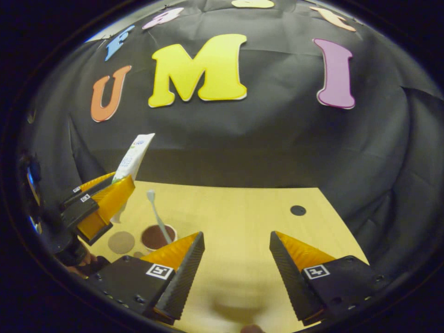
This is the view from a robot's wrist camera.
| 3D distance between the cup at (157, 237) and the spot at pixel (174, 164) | 0.33 m. |
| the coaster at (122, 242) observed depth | 0.27 m. |
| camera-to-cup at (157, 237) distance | 0.24 m. |
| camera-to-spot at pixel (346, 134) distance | 0.37 m. |
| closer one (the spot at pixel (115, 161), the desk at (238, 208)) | The desk at (238, 208). |
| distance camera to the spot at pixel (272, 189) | 0.50 m. |
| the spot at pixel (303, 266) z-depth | 0.07 m. |
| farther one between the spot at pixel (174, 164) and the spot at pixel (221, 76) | The spot at pixel (174, 164). |
